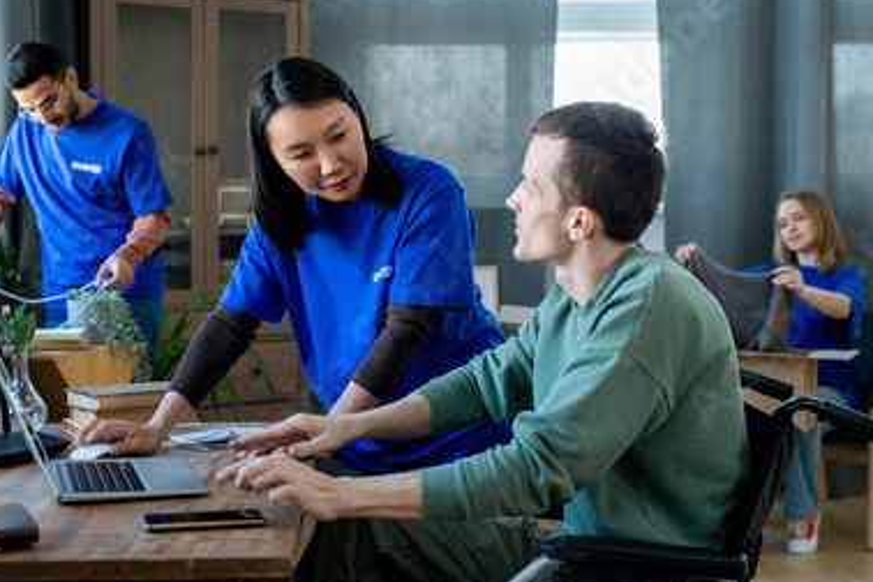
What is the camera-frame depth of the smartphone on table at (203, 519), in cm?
174.7
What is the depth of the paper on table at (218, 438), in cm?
235.9
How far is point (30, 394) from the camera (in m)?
2.307
